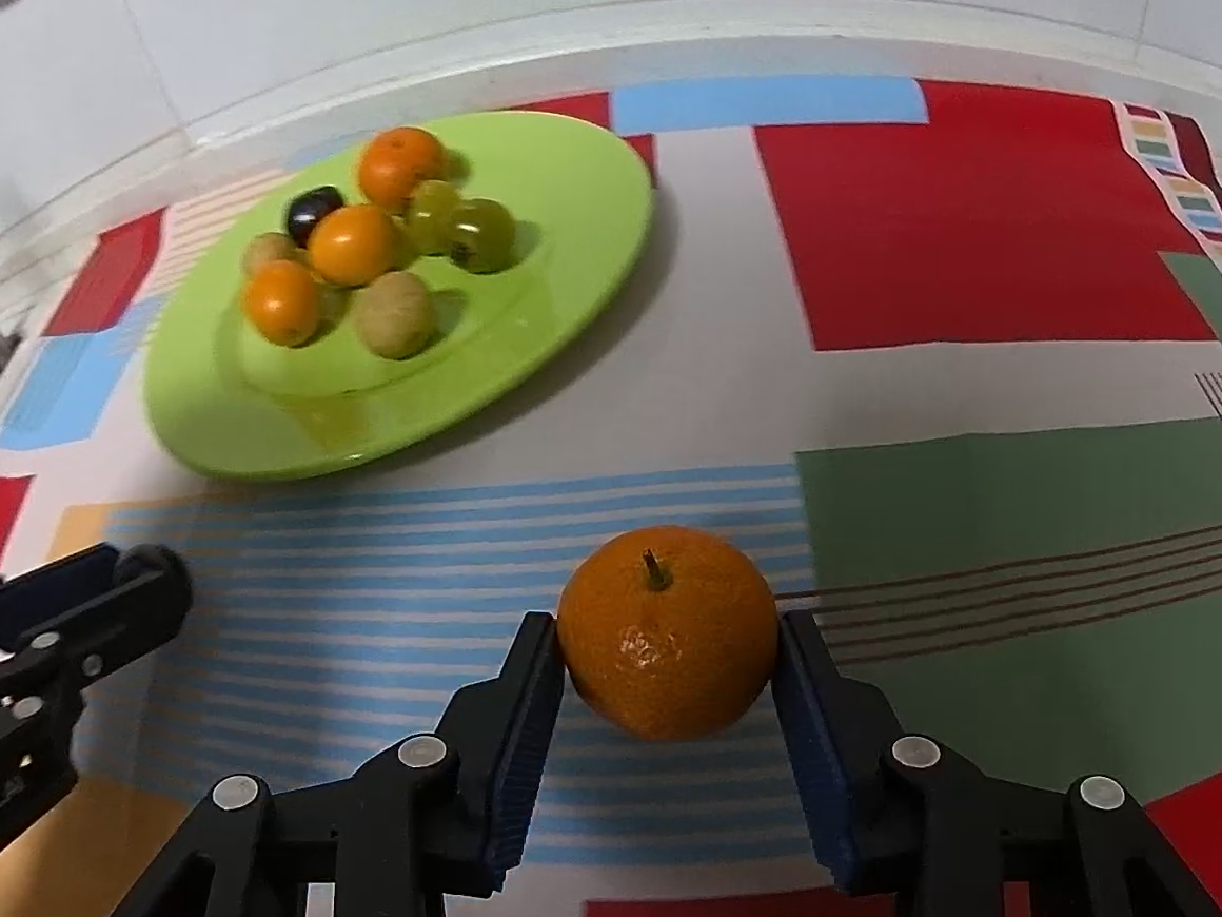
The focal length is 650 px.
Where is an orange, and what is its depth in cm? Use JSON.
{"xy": [669, 644], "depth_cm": 10.1}
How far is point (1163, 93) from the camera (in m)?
0.259
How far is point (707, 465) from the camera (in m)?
0.174
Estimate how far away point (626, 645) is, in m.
0.102
